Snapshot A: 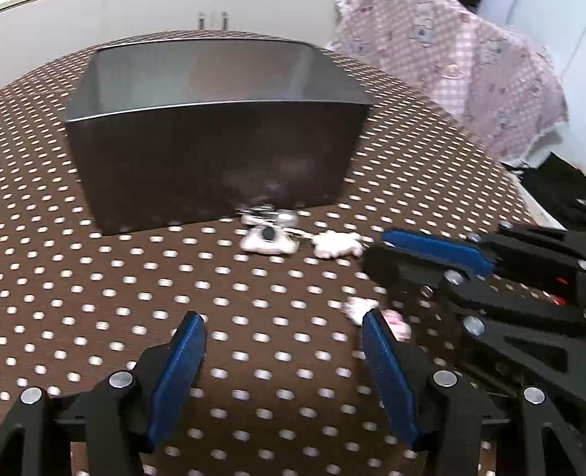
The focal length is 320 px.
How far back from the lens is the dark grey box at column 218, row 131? 12.4 centimeters
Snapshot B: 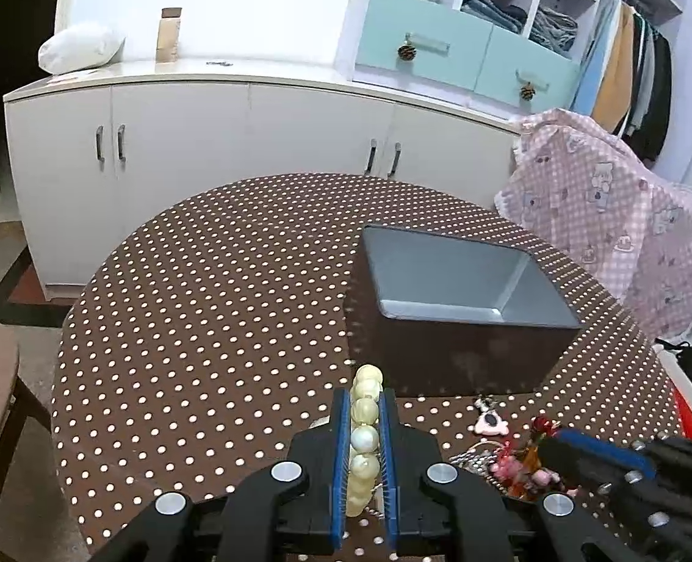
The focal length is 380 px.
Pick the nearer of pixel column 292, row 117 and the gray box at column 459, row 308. The gray box at column 459, row 308
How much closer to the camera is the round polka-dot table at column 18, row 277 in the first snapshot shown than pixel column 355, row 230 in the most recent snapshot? 26.6 centimeters
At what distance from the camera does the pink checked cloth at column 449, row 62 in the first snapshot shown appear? 63.6 centimeters
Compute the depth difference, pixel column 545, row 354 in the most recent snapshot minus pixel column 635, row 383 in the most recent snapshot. -5.2 centimeters
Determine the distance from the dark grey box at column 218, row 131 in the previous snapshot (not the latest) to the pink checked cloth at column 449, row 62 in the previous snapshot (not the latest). 75.7 centimeters
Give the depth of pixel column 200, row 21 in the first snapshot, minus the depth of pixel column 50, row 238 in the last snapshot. -20.3 centimeters
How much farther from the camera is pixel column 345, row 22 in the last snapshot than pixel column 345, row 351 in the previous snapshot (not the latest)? 95.4 centimeters
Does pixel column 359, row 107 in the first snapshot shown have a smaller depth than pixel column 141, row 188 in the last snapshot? Yep
